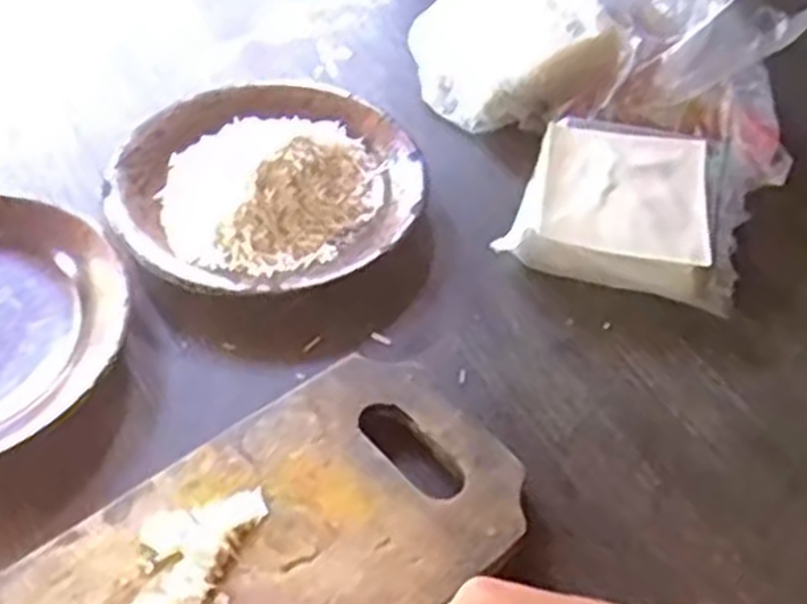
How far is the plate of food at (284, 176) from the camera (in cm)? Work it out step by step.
Opposite edges: (105, 189), (427, 189)
Physical size ≈ 19.7 cm
Apparent size = 427 − 105 = 322 px
Focal length ≈ 960 px
Depth = focal length × physical size ÷ apparent size = 960 × 19.7 ÷ 322 = 58.7 cm
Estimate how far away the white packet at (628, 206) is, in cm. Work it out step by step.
Opposite edges: (491, 243), (732, 302)
Physical size ≈ 15.4 cm
Apparent size = √((732 − 491)² + (302 − 243)²) = 248 px
Depth = focal length × physical size ÷ apparent size = 960 × 15.4 ÷ 248 = 59.6 cm
